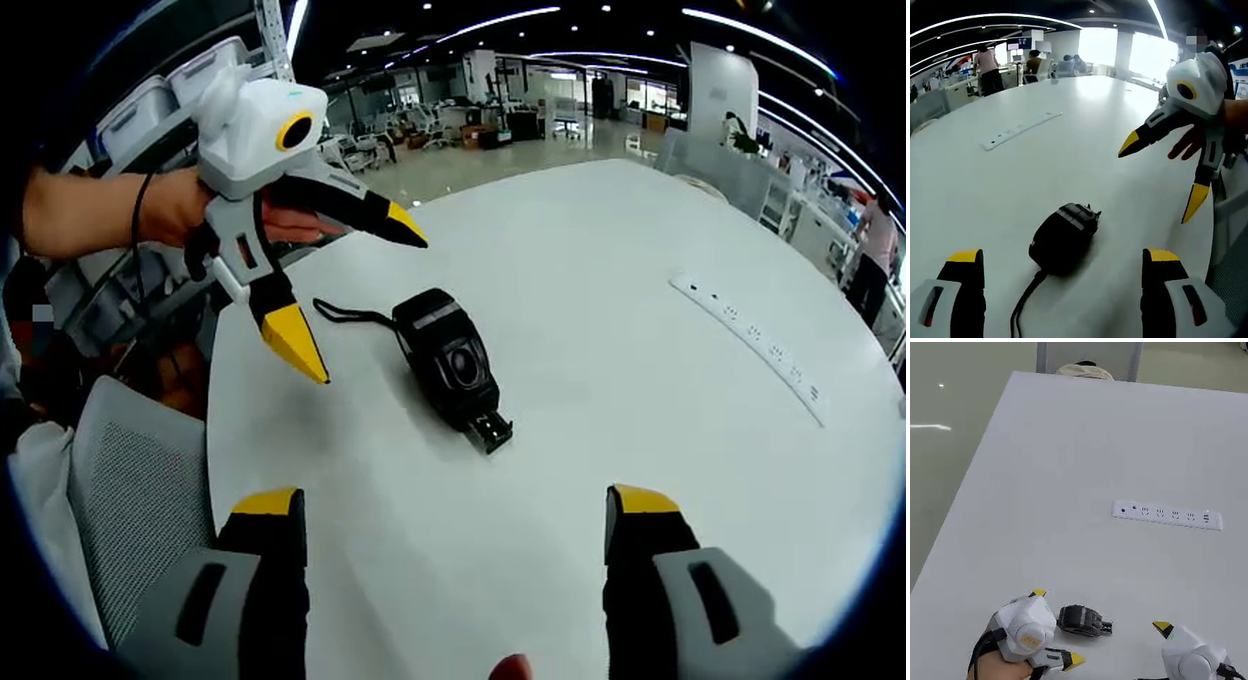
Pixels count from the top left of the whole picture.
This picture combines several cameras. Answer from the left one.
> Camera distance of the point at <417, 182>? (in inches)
Looks like 119.5 in.
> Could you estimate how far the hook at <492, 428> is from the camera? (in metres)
Maybe 0.209 m.
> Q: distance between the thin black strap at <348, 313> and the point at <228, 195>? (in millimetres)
Roughly 224 mm.
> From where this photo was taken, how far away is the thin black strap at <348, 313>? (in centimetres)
Its depth is about 33.9 cm.
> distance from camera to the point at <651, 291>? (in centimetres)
Roughly 30.0 cm from the viewpoint.
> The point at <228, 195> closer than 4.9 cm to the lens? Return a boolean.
false
